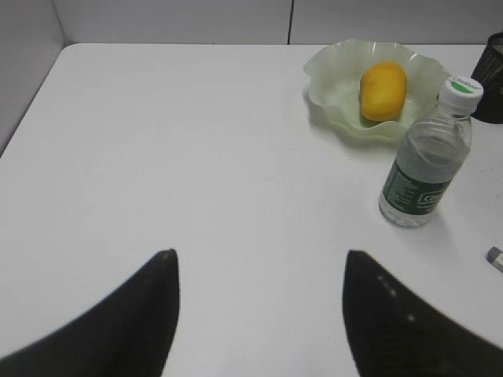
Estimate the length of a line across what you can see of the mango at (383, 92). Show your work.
True size ~ 6.1 cm
Edge pixels: (359, 92), (405, 92)
Size in the image = 405 - 359 = 46 px
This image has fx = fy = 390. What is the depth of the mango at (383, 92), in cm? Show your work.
Distance = focal length * true size / size in the image = 390 * 6.1 / 46 = 51.7 cm
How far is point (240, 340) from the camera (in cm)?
34.0
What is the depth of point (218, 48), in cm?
67.7
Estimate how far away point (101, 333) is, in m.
0.074
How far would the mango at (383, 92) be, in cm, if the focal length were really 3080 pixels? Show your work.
Distance = focal length * true size / size in the image = 3080 * 6.1 / 46 = 408.4 cm
